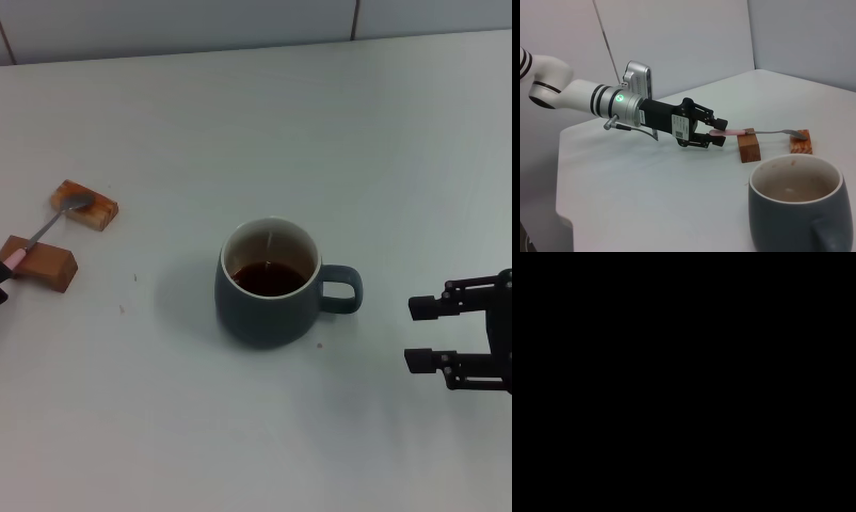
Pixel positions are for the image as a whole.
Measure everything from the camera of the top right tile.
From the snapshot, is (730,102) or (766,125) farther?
(730,102)

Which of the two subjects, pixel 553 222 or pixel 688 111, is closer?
pixel 688 111

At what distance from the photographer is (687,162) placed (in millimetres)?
530

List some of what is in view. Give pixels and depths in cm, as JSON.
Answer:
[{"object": "pink handle", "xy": [730, 133], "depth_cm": 51.4}]

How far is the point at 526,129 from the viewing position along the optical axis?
2.625ft

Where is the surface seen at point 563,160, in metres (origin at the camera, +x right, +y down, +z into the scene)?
(-0.254, 0.067, 0.638)

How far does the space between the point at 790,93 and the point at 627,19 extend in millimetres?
437

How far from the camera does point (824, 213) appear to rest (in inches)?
9.91

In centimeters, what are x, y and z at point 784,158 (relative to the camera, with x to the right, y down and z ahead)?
(9.3, 3.2, 31.8)

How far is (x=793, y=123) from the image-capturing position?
1.920 ft

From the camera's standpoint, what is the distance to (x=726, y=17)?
0.884 meters

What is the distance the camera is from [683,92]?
906mm

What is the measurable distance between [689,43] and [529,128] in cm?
46.9

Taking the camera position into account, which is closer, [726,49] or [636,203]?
[636,203]

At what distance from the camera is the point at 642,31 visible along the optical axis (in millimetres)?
823

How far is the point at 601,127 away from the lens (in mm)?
772

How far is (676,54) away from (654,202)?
526mm

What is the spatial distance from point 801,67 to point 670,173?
471 mm
